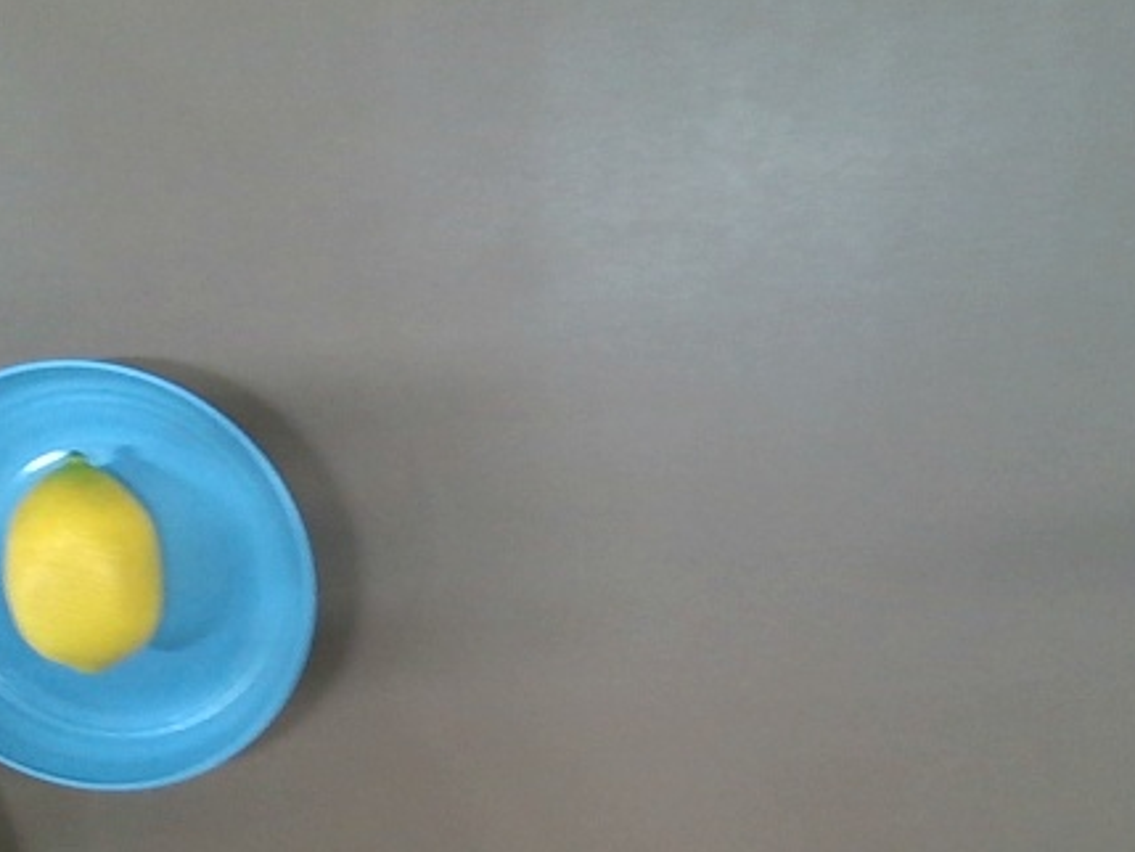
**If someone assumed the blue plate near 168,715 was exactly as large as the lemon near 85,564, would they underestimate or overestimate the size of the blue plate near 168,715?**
underestimate

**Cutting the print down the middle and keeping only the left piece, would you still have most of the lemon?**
yes

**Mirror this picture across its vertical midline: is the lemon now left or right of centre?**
right

